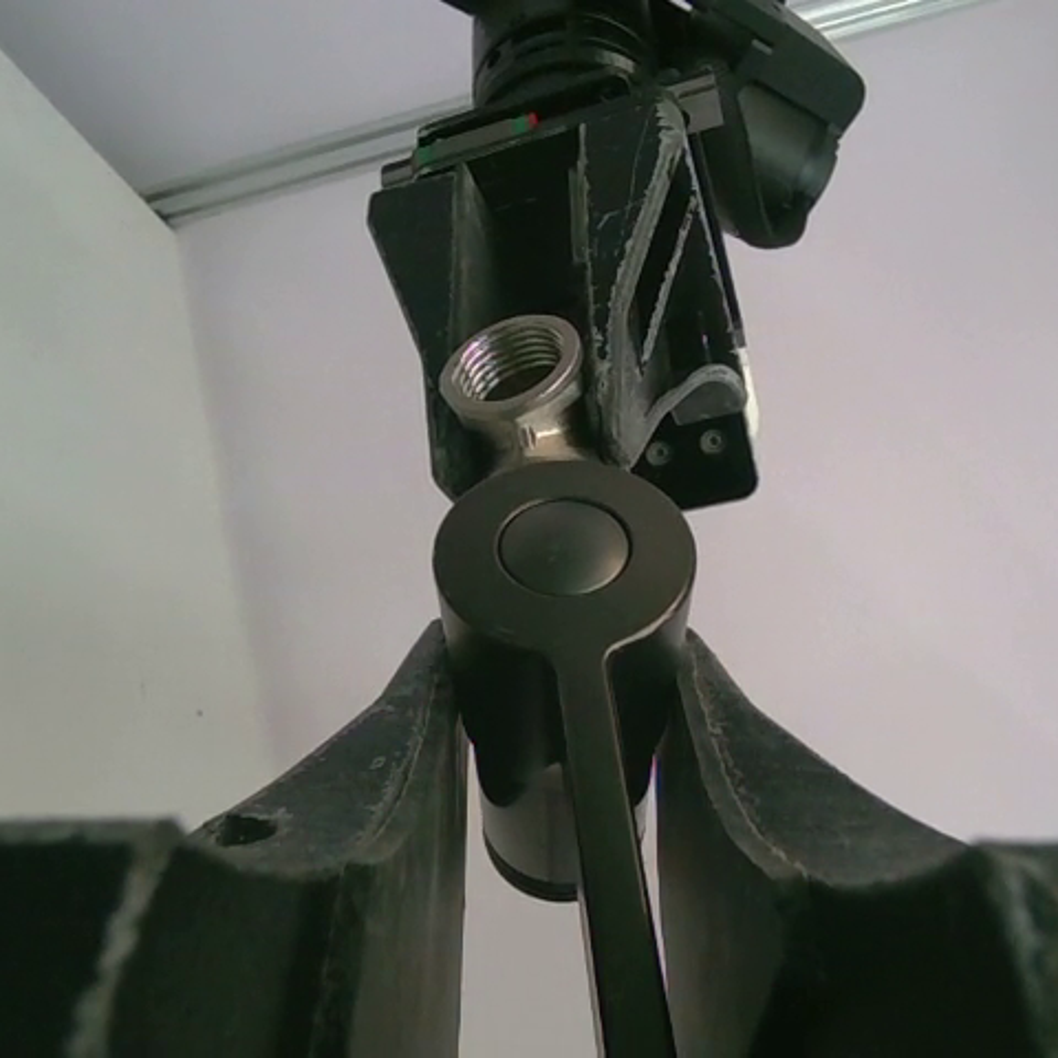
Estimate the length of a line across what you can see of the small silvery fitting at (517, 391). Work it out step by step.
Actual size ~ 2.4 cm
Edges: (442, 393), (580, 390)
Size in pixels = sqrt((580 - 442)**2 + (393 - 390)**2) = 138 px
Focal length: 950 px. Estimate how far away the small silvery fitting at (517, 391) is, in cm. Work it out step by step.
Depth = focal length * actual size / size in pixels = 950 * 2.4 / 138 = 16.5 cm
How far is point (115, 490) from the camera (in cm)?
65.2
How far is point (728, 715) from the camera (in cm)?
10.3
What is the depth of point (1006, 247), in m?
0.828
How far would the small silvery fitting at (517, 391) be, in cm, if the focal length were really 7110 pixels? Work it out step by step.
Depth = focal length * actual size / size in pixels = 7110 * 2.4 / 138 = 123.7 cm
